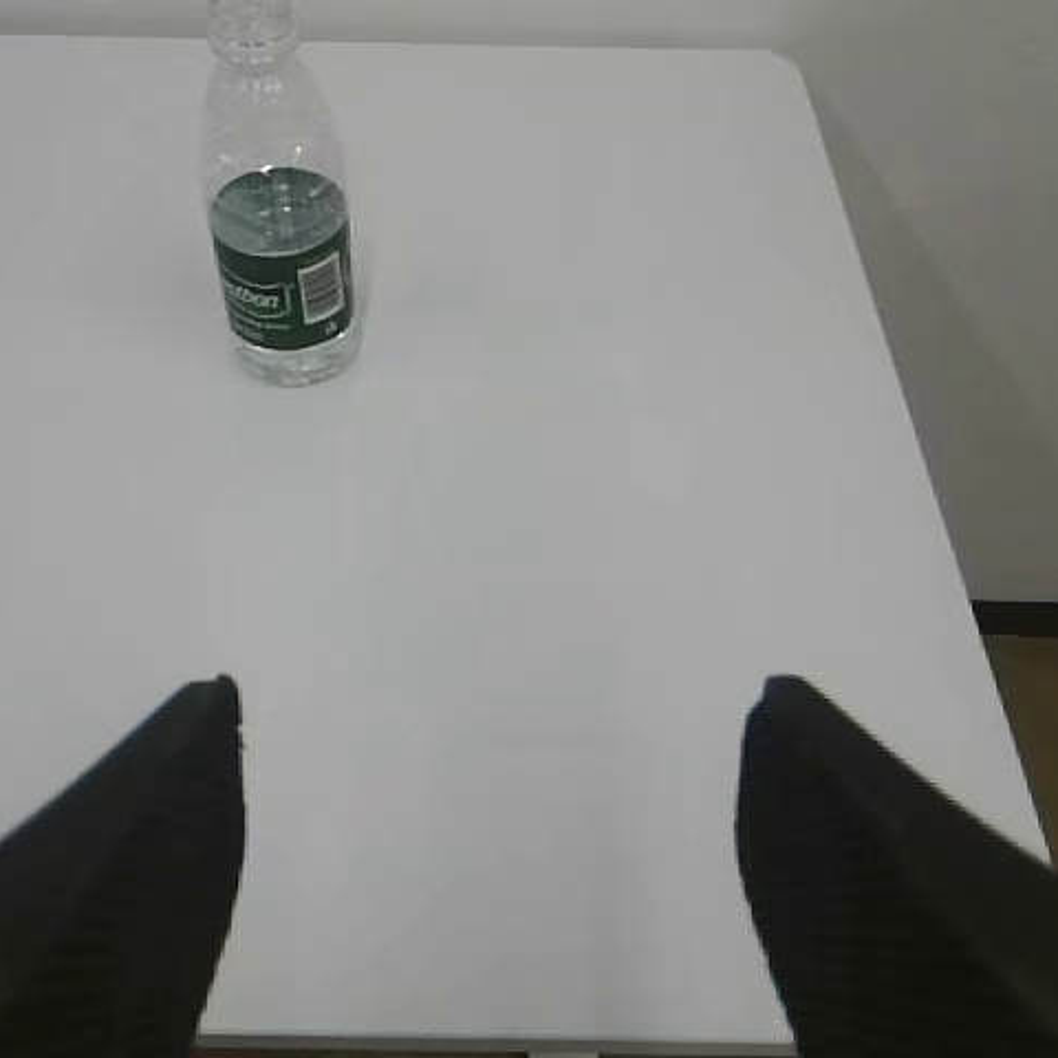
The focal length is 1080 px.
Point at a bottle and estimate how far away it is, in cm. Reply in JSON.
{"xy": [281, 219], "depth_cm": 44.0}
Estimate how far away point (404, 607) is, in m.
0.43
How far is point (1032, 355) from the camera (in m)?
0.95
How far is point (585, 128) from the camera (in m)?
0.66
